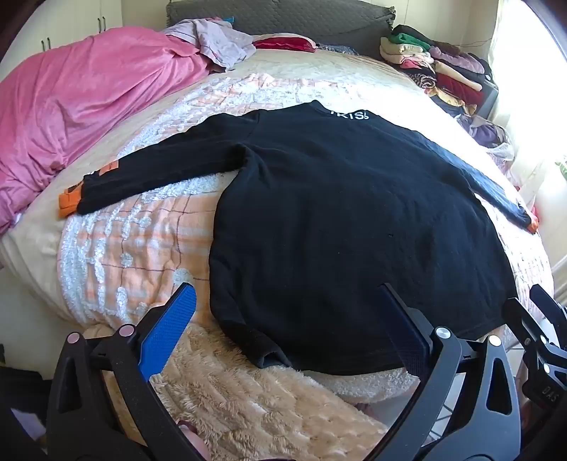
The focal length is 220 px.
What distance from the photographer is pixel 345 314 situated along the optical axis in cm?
18.0

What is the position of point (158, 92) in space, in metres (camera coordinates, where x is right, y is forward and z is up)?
(-0.383, 0.500, 0.412)

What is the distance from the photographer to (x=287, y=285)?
188 millimetres

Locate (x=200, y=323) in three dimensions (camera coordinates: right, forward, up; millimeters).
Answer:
(-69, 161, -82)

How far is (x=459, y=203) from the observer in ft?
0.874

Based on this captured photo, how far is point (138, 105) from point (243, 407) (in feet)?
2.307

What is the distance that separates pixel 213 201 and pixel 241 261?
0.285 feet

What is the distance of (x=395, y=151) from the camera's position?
1.122 ft

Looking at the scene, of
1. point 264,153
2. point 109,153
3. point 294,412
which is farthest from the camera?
point 109,153

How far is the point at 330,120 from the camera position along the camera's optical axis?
37.6 centimetres

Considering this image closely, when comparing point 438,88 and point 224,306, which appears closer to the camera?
point 224,306

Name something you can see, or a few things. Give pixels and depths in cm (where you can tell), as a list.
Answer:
- black sweater (354, 220): 22.8 cm
- bed (142, 234): 20.5 cm
- pink duvet (78, 106)
- orange cuff (67, 204)

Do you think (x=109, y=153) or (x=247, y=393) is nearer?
(x=247, y=393)

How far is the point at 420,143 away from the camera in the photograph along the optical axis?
14.65 inches

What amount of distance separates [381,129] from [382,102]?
0.277m

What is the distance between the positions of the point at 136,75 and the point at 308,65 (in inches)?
29.47

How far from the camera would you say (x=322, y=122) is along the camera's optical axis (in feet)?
1.200

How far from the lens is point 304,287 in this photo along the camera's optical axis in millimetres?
188
